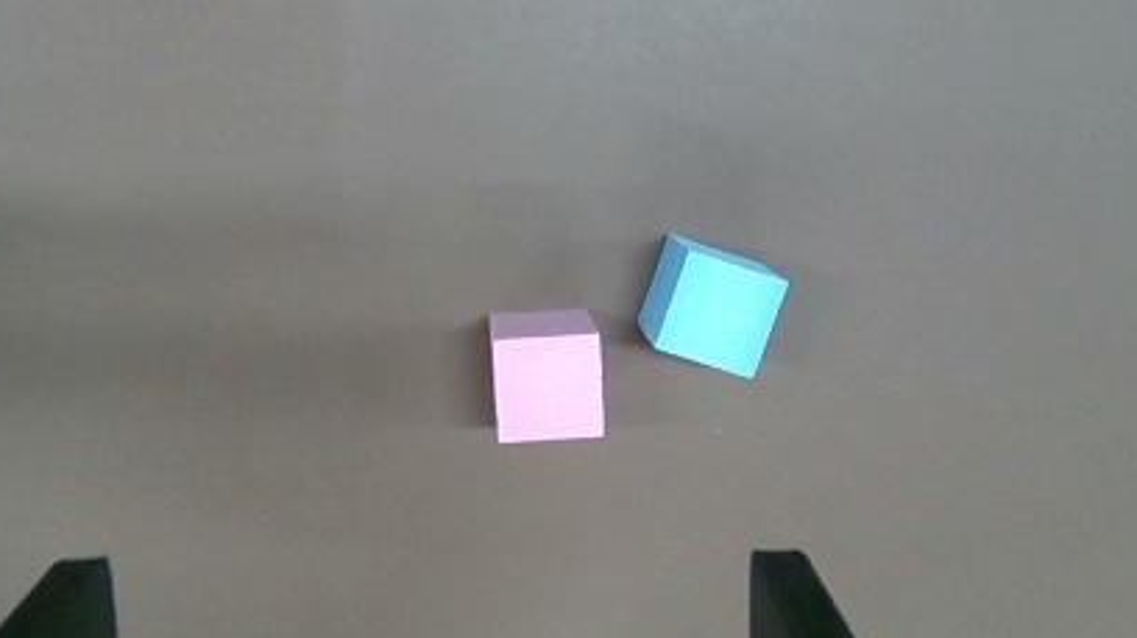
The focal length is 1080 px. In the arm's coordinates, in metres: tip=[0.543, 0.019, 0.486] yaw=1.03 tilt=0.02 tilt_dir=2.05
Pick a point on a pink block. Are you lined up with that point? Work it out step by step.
Pink block: at (544, 349)
Going straight down, the gripper lands at: (469, 202)
Error right in the image ≈ 0.040 m
Error up in the image ≈ -0.076 m
Image right, in the arm's axes = (cos(yaw), sin(yaw)) = (cos(1.03), sin(1.03)) = (0.515, 0.857)
Image up, in the arm's axes = (-sin(yaw), cos(yaw)) = (-0.857, 0.515)
Move = error right · image right + error up · image up = 0.040 · (0.515, 0.857) + (-0.076) · (-0.857, 0.515) = (0.086, -0.005) m
New position = tip + move = (0.543, 0.019) + (0.086, -0.005) = (0.629, 0.014) m
Distance to move = √(0.086² + (-0.005)²) = 0.086 m
Lined up (within 0.02 m)? 0.086 ≥ 0.02, so no
